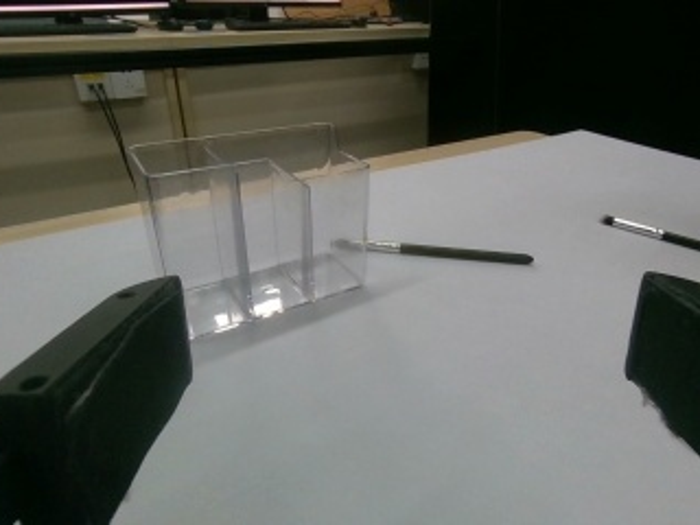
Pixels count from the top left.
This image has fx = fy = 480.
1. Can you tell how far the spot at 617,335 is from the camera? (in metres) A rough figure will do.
0.28 metres
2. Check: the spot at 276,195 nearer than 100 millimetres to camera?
no
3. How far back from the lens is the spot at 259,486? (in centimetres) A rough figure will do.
20 centimetres
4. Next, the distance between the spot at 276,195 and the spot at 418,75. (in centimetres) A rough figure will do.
181 centimetres
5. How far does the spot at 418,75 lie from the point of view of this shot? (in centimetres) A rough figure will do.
190 centimetres
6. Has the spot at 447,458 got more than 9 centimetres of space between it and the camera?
yes
